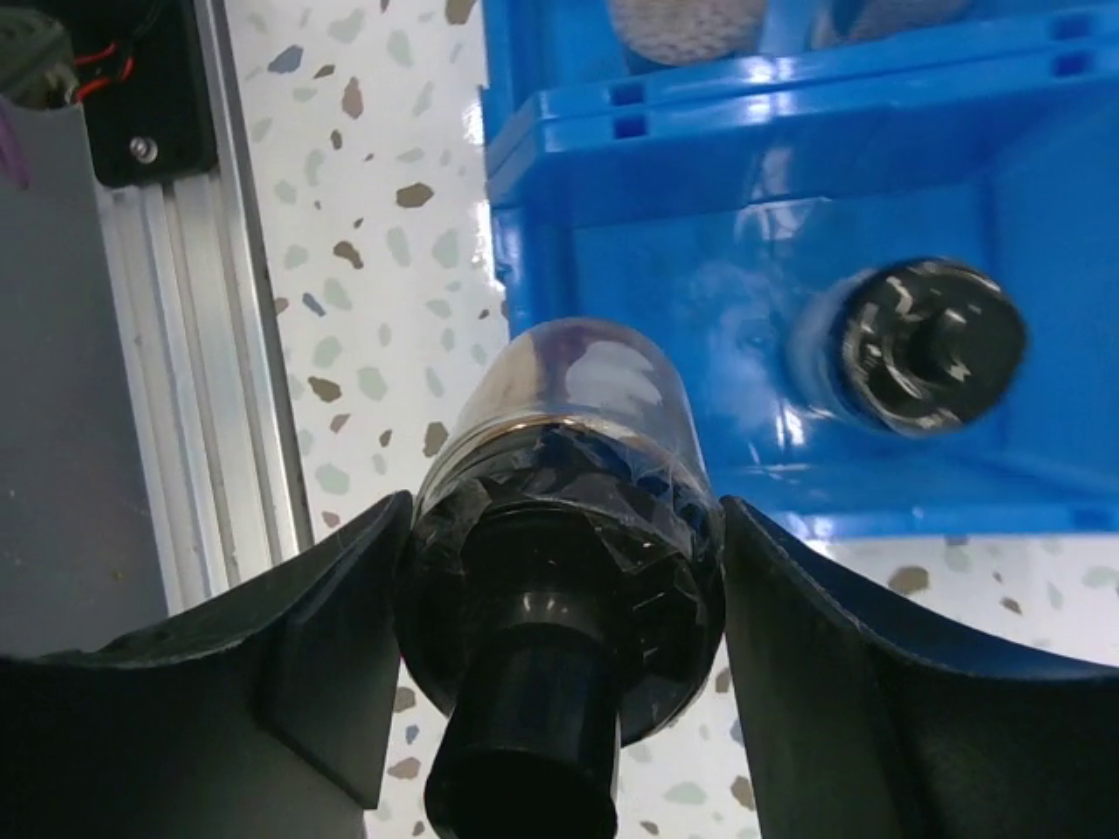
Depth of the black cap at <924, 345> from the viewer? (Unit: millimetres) 198
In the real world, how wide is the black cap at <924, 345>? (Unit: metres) 0.054
